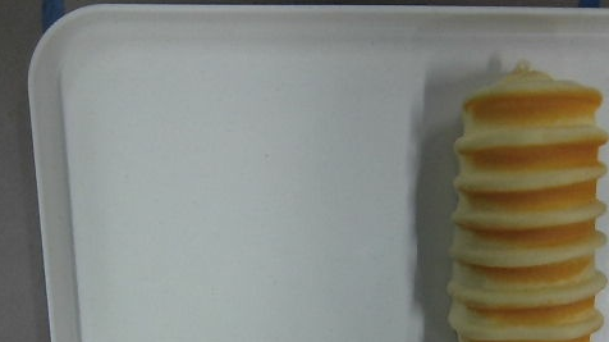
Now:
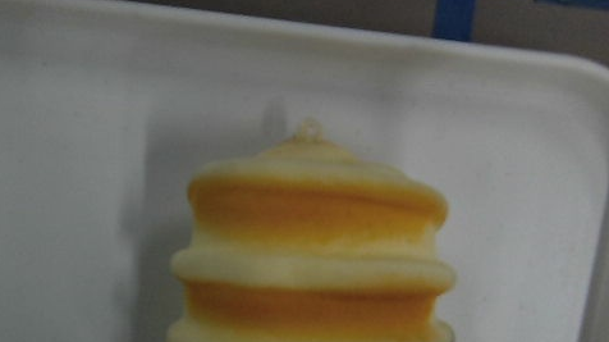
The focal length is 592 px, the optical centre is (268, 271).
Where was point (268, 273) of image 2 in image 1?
[529, 138]
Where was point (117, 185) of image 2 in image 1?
[409, 107]
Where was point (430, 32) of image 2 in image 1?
[578, 3]
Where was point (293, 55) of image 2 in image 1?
[506, 24]
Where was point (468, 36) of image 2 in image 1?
[599, 3]
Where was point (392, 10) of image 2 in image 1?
out of view
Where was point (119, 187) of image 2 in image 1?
[410, 109]
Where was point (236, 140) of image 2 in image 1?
[474, 75]
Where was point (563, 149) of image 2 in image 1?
out of view
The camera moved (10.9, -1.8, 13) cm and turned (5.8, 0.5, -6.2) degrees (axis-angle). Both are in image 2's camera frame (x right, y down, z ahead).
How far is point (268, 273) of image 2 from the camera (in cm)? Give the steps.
In image 1: (529, 138)
Lens distortion: small
Without the rotation = (529, 138) rotated by (-5.8, -0.5, 6.2) degrees = (528, 228)
Shift in x = 528 − 268 = 260 px
Pixels from centre = 528 − 268 = 260 px
Depth = (focal length × move right − pixels from centre × move ahead) / shift = (592 × 10.9 − 260 × 13) / 260 = (6452.8 − 3380) / 260 = 3072.8 / 260 = 11.8 cm
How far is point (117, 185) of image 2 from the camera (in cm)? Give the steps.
In image 1: (409, 107)
Lens distortion: small
Without the rotation = (409, 107) rotated by (-5.8, -0.5, 6.2) degrees = (414, 186)
Shift in x = 414 − 117 = 297 px
Pixels from centre = 414 − 268 = 146 px
Depth = (focal length × move right − pixels from centre × move ahead) / shift = (592 × 10.9 − 146 × 13) / 297 = (6452.8 − 1898) / 297 = 4554.8 / 297 = 15.3 cm
